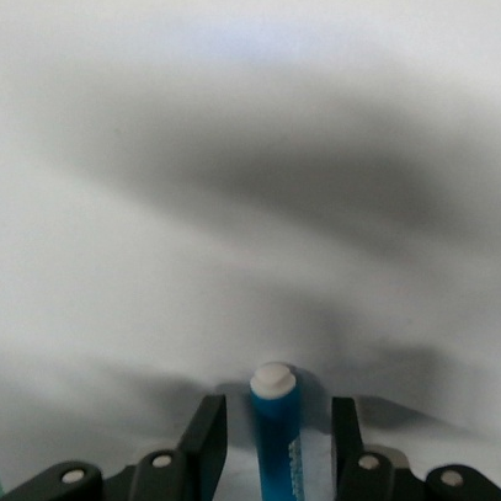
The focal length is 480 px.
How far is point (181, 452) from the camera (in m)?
0.121
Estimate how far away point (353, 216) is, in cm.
14.7
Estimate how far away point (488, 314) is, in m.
0.154
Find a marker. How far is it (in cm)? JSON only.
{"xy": [280, 460], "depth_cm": 15.8}
